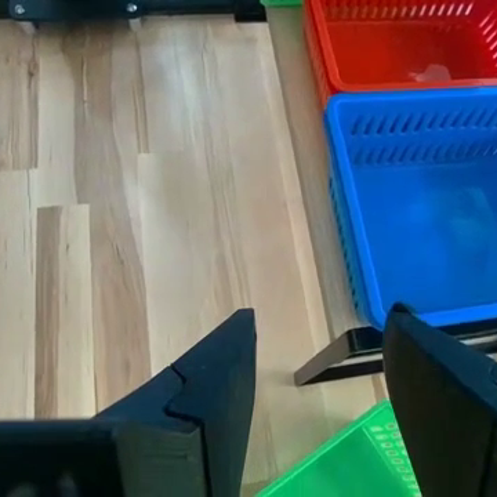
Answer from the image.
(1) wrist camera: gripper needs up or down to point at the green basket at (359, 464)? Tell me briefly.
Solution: I'd say down.
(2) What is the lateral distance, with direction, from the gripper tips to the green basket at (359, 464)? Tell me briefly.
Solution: Maybe 0.050 m right.
